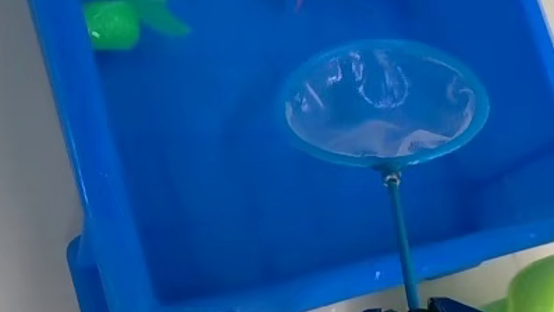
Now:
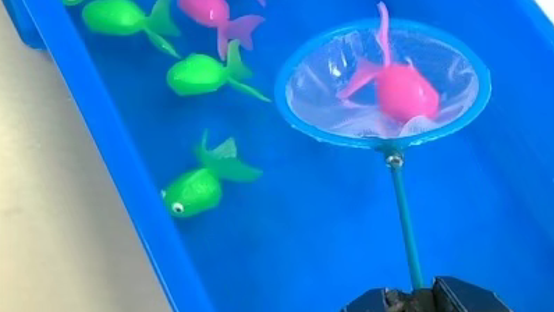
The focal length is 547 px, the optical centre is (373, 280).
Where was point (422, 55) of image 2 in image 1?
moved
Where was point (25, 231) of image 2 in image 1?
out of view
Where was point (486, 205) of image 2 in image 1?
hidden
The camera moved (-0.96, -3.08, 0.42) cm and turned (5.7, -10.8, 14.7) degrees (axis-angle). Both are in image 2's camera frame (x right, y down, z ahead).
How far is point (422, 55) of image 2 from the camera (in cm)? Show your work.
Match in image 1: it moved, so can't triangulate
Depth ~ 20.3 cm
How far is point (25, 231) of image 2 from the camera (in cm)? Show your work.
Match in image 1: out of view, so can't triangulate
Depth ~ 22.0 cm
